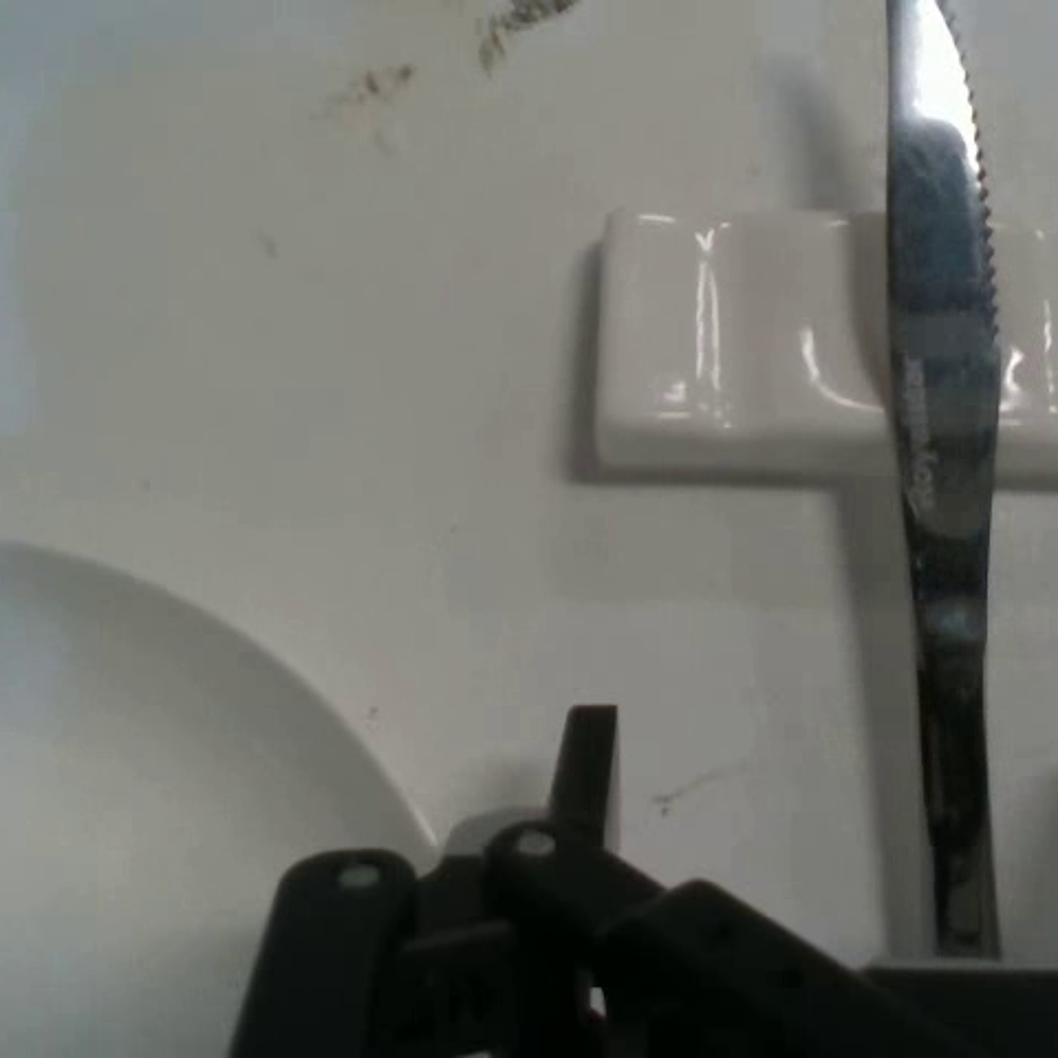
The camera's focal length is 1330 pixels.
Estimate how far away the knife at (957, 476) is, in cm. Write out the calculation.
Real size ≈ 1.4 cm
Edge pixels: (903, 480), (993, 475)
Size in the image = √((993 − 903)² + (480 − 475)²) = 90 px
Distance from the camera = focal length × real size ÷ size in the image = 1330 × 1.4 ÷ 90 = 20.7 cm
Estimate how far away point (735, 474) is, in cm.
23.3
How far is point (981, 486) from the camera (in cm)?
21.8
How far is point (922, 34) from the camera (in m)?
0.230
